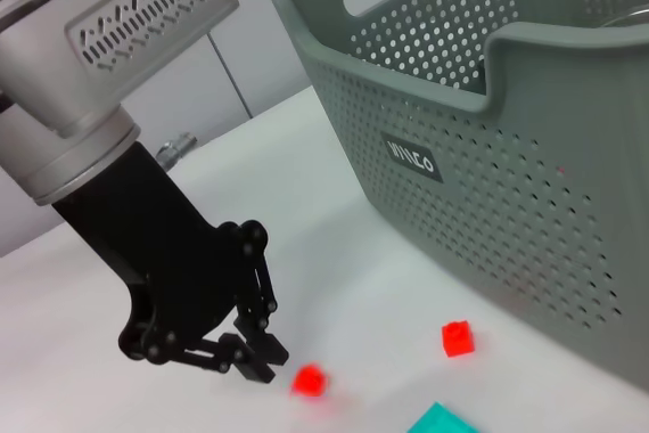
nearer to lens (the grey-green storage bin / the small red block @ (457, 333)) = The grey-green storage bin
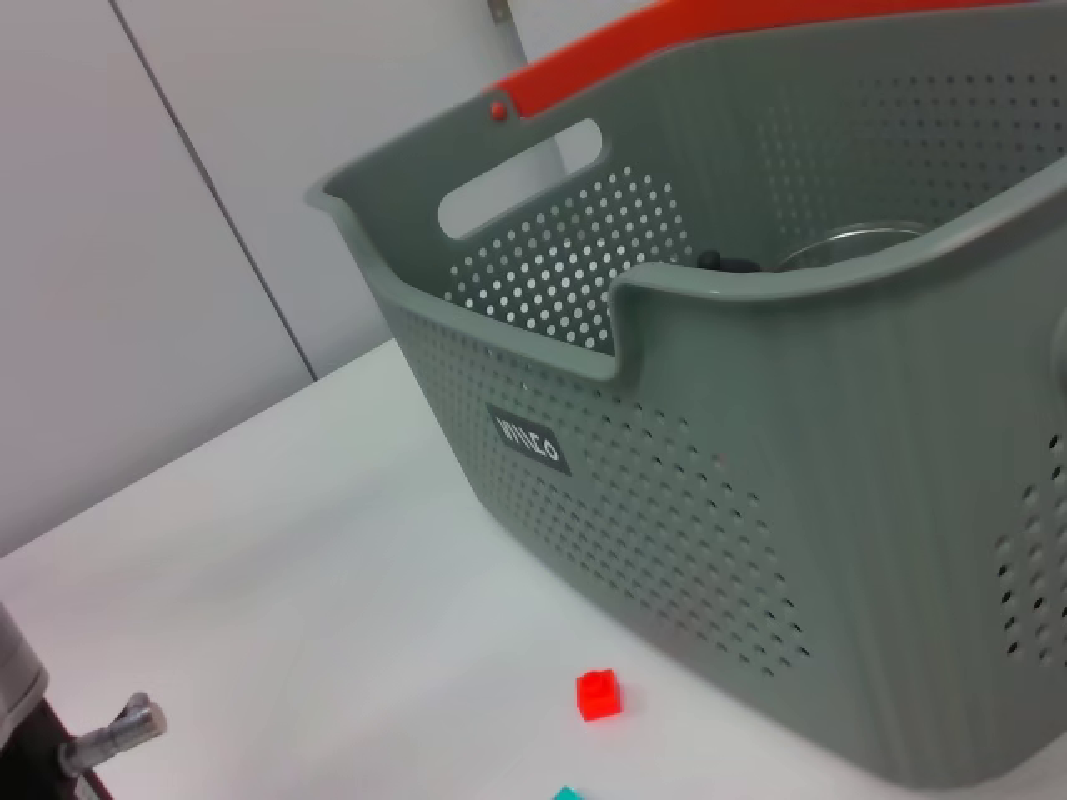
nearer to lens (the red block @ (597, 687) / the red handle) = The red block
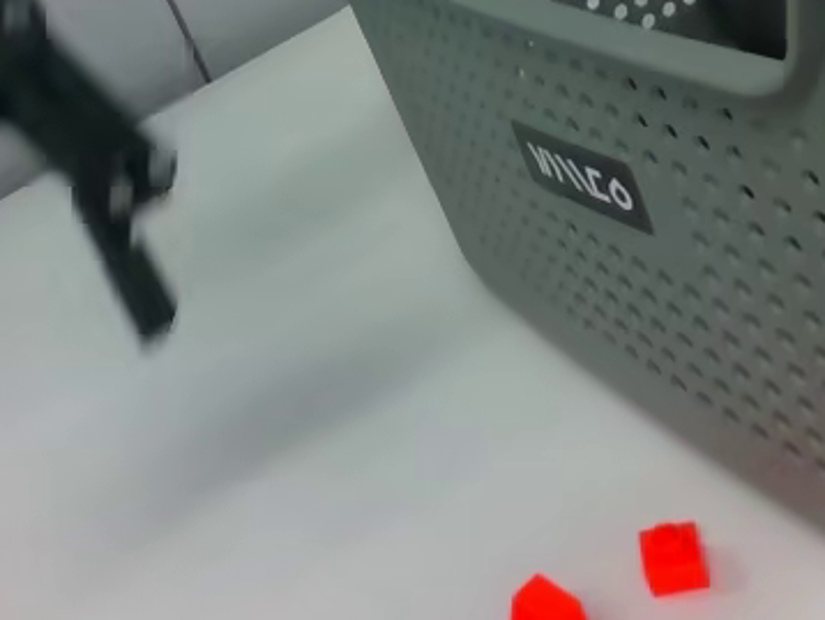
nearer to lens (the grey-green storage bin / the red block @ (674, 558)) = The grey-green storage bin
